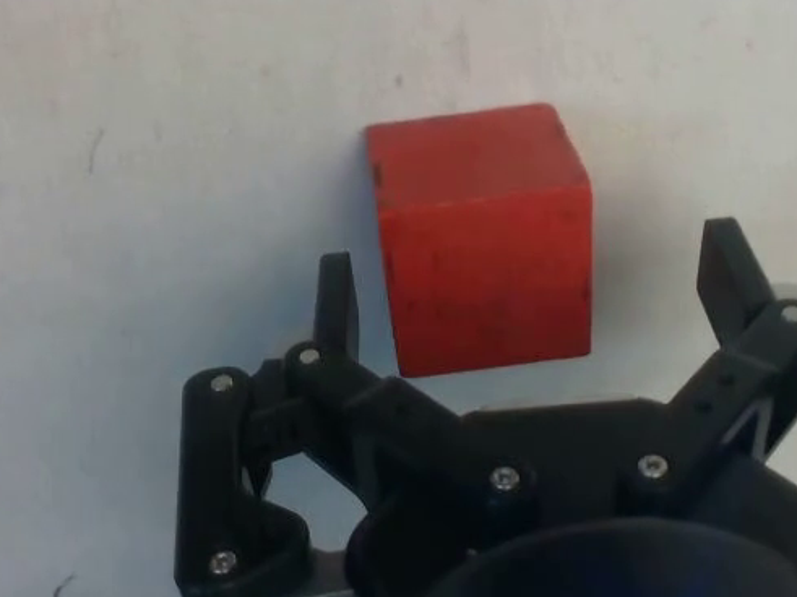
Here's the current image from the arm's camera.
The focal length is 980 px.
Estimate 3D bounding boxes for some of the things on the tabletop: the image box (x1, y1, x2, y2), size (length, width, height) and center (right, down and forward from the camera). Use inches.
- red cube: [367, 104, 592, 376], [1.9, 1.9, 2.0], [0.8, -0.6, 10.1] in

